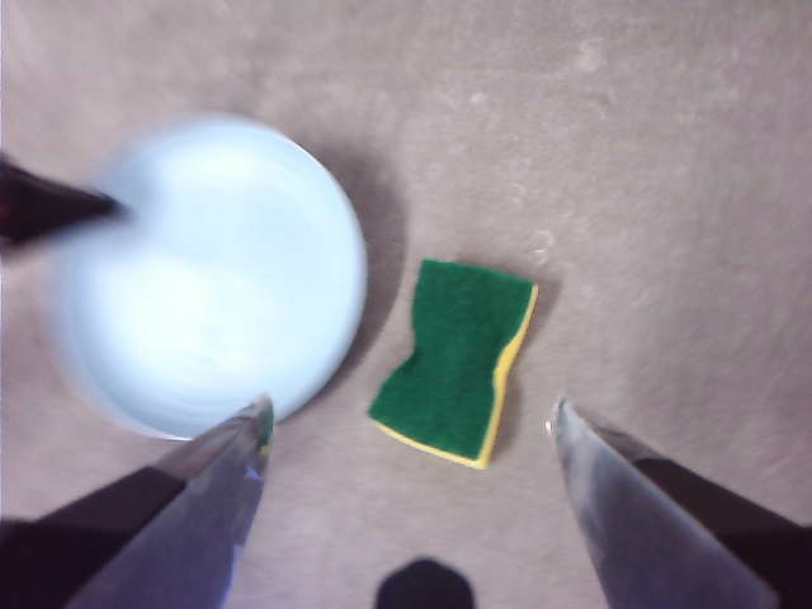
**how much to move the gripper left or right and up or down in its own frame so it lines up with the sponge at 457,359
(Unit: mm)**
Right by 23mm, then down by 66mm.

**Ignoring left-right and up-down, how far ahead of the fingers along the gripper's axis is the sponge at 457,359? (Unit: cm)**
16cm.

